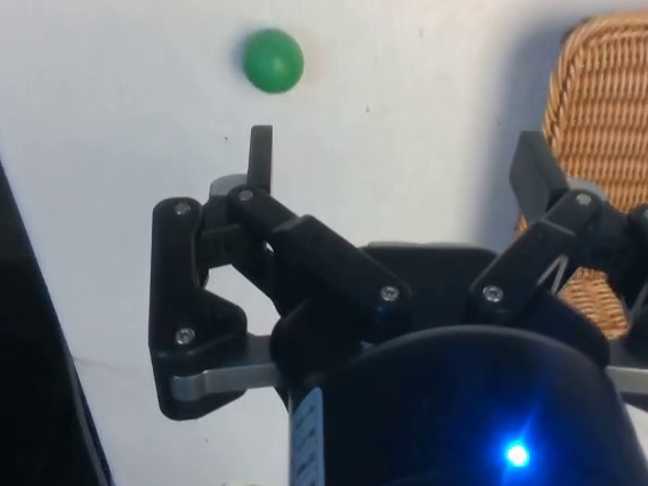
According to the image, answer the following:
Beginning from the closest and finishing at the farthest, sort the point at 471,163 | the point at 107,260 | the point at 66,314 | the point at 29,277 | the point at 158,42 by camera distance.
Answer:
1. the point at 158,42
2. the point at 471,163
3. the point at 107,260
4. the point at 66,314
5. the point at 29,277

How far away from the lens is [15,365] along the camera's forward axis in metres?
1.533

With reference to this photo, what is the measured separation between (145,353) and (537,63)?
45.8 cm

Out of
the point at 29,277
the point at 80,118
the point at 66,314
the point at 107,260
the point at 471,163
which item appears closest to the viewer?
the point at 80,118

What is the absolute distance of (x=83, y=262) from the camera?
628 mm

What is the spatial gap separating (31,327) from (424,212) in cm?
125.6

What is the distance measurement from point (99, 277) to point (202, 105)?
20.9 cm

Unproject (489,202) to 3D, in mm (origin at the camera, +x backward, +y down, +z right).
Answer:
(-599, -35, 142)

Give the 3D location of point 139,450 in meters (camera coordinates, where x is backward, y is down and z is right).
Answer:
(-0.810, 0.241, -0.215)

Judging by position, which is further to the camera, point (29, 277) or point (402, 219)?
point (29, 277)

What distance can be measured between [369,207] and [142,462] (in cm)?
45.0

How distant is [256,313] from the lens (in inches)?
26.52

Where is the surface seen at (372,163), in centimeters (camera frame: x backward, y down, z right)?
(-57.0, -6.5, 4.0)

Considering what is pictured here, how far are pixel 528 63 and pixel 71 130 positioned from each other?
1.157 ft

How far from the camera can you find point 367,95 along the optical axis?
531 mm

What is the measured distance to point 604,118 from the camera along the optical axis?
533 mm

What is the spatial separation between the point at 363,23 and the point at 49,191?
29.2 cm

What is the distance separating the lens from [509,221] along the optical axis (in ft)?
2.011

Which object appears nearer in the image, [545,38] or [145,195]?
[545,38]

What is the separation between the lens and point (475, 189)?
59.0cm

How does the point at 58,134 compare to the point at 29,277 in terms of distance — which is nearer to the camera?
the point at 58,134

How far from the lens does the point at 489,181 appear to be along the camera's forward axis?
1.920 ft

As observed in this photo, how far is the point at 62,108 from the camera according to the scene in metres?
0.530
